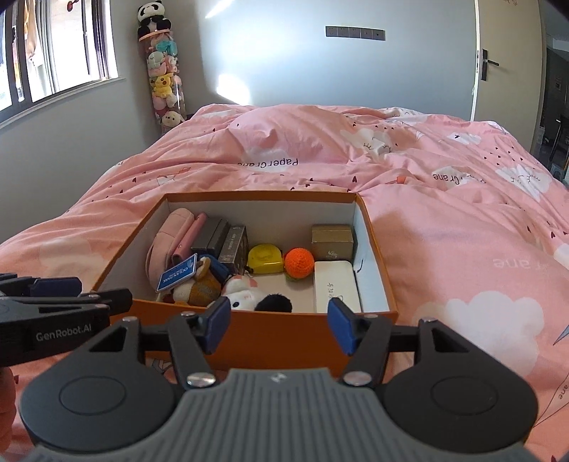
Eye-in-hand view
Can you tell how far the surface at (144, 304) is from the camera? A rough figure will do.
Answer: 21 cm
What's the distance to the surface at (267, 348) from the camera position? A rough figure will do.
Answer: 23 cm
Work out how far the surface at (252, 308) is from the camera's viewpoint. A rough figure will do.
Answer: 25 cm
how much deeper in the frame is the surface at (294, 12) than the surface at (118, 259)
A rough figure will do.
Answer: 113 cm
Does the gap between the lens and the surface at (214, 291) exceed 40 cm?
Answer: no
